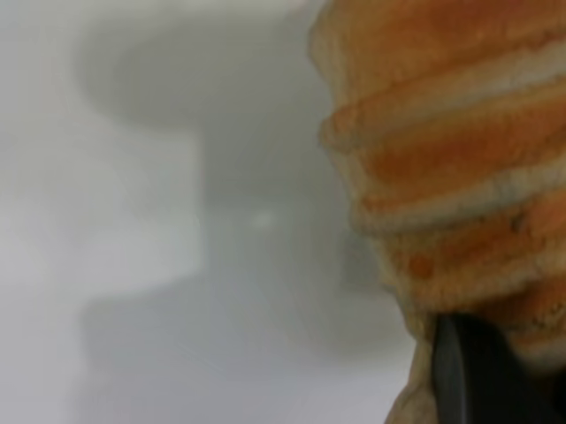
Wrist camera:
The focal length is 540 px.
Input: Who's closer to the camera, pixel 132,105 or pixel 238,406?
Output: Pixel 132,105.
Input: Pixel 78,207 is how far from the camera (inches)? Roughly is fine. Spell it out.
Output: Six inches.
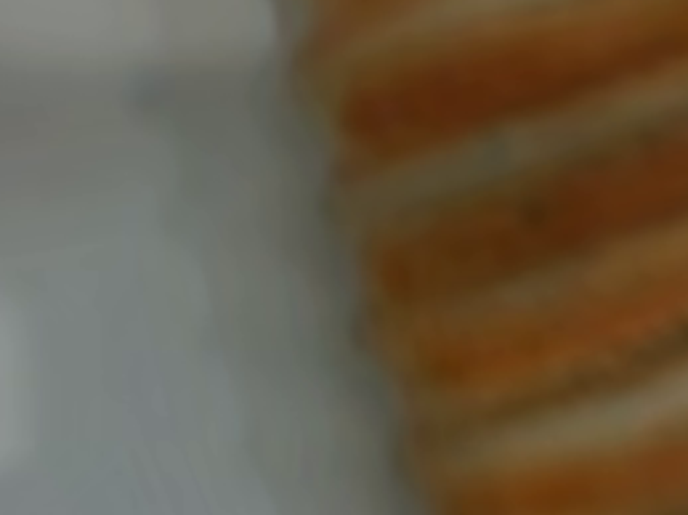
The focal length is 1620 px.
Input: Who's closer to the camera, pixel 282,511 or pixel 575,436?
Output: Pixel 575,436.
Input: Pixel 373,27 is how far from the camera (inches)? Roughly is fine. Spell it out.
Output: Eight inches.
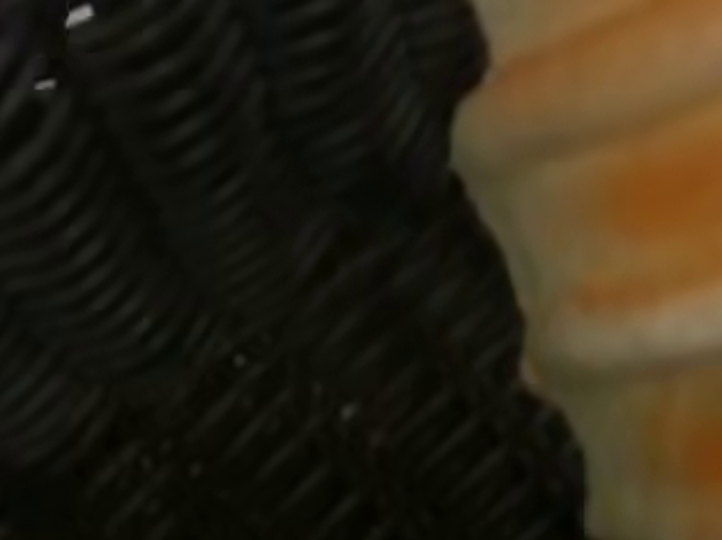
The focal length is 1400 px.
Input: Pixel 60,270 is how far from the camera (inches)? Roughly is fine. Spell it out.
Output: Nine inches.
